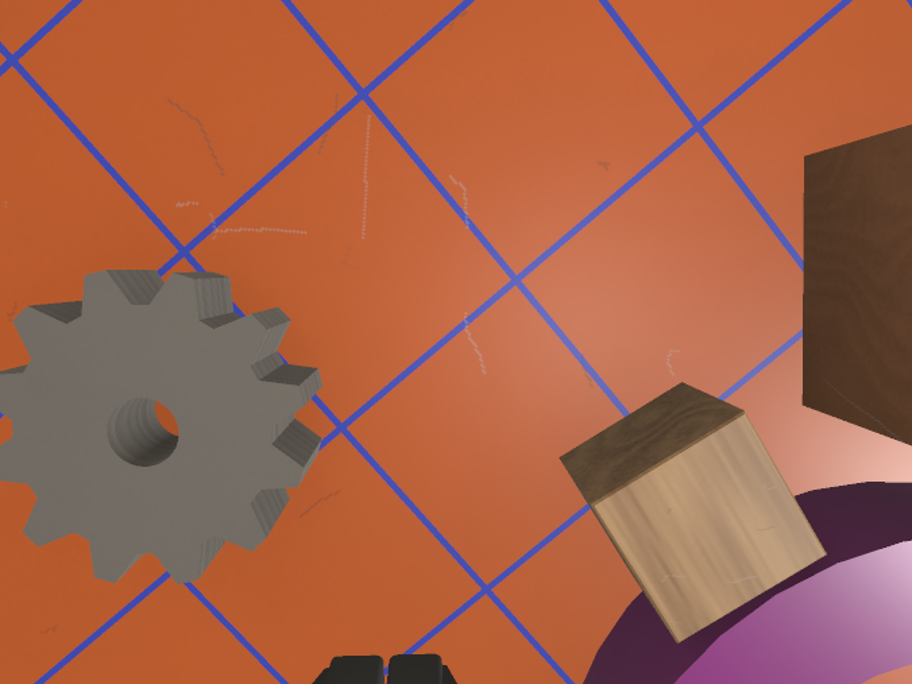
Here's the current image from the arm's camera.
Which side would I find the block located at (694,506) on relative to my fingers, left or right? For the block located at (694,506), it's right.
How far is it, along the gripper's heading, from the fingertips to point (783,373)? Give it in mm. Close to 9 millimeters.
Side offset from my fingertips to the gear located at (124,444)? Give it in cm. Roughly 3.9 centimeters to the left.
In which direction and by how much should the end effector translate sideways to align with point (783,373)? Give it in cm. 6.9 centimeters to the right to line up with point (783,373).
